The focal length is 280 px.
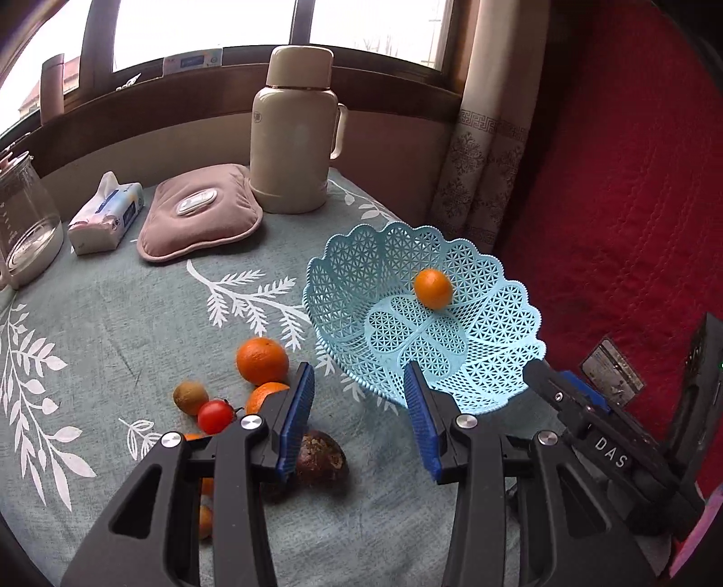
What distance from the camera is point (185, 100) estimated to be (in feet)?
1.21

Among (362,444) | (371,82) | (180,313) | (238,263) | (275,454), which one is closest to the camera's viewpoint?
(275,454)

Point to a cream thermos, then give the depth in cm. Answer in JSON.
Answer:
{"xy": [293, 136], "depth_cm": 31.5}

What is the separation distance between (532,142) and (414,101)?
1.578 feet

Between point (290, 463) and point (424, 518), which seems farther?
point (424, 518)

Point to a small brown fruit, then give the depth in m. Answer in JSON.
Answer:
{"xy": [190, 396], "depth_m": 0.161}

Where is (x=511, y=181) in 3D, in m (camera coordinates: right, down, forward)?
(0.521, -0.399, 0.786)

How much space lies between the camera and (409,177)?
84.3cm

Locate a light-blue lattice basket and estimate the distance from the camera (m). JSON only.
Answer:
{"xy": [479, 289], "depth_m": 0.289}

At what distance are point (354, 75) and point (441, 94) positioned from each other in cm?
31.8

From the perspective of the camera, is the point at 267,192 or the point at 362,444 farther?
the point at 267,192

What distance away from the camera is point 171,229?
0.905 ft

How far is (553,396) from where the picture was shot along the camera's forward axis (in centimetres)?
12.7

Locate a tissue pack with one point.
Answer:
(106, 214)

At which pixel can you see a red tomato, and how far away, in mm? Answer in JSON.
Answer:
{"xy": [214, 416], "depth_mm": 157}

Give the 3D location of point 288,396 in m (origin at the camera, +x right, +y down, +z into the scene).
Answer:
(-0.023, 0.033, 0.087)

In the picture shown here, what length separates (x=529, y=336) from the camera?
8.75 inches

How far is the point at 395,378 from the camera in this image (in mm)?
222

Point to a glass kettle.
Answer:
(23, 221)

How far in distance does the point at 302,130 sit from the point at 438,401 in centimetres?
35.7

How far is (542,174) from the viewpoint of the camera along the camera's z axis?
75.8 centimetres

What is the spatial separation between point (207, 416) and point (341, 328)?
0.13 meters

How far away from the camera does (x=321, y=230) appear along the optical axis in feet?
1.17
